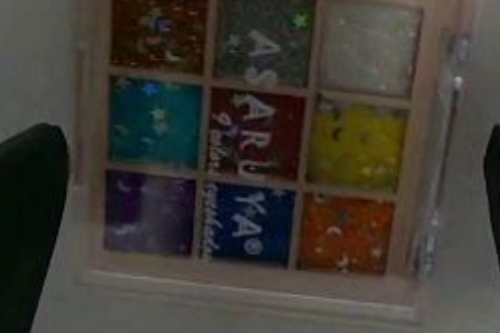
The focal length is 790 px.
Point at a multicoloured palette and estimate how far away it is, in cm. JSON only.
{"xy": [269, 130], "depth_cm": 15.0}
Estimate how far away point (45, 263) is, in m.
0.138
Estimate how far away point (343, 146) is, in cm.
15.0
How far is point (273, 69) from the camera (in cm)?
14.7
